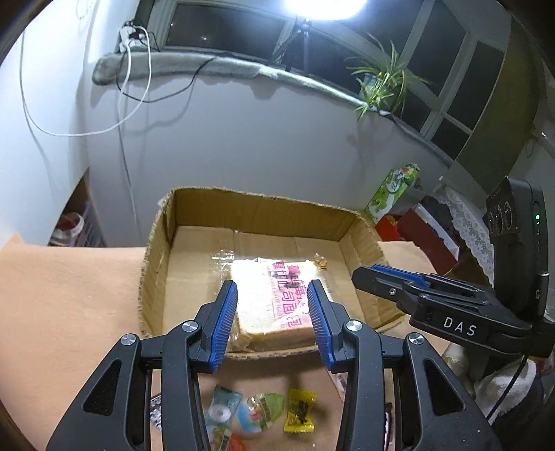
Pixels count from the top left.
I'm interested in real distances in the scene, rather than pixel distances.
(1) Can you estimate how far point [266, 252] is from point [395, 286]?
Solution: 175 millimeters.
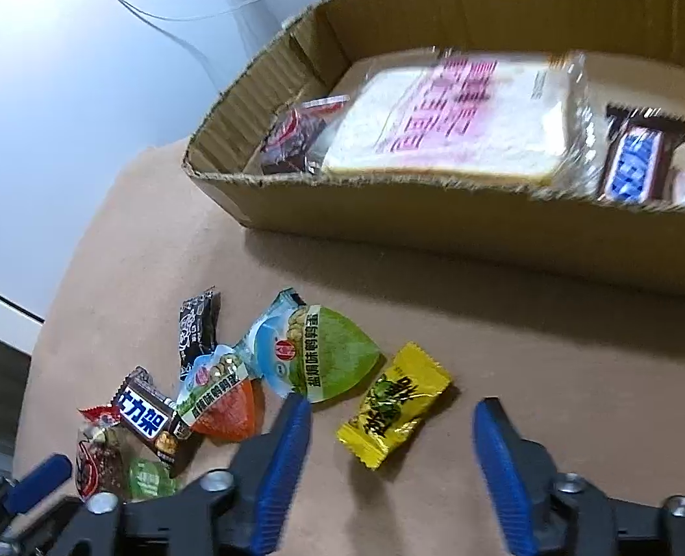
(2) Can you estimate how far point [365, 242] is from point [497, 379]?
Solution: 87 millimeters.
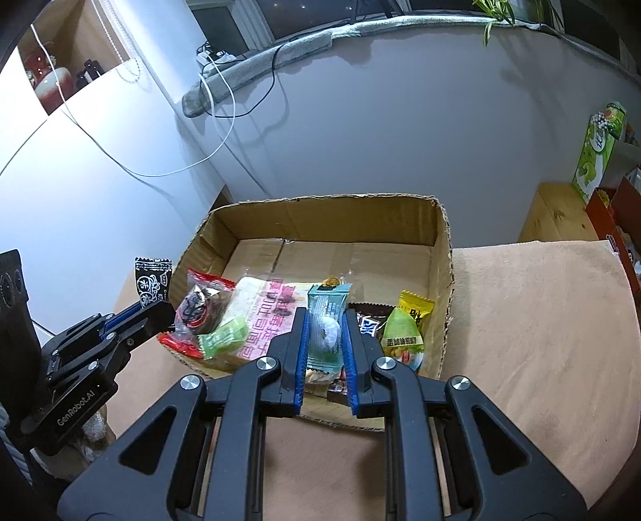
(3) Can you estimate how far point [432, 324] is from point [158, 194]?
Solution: 628 millimeters.
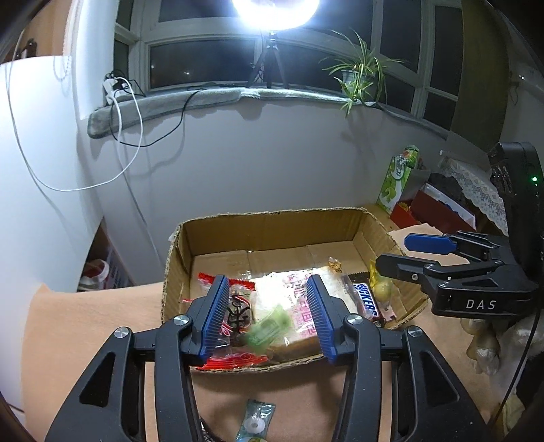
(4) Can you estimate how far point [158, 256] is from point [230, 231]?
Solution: 584 millimeters.
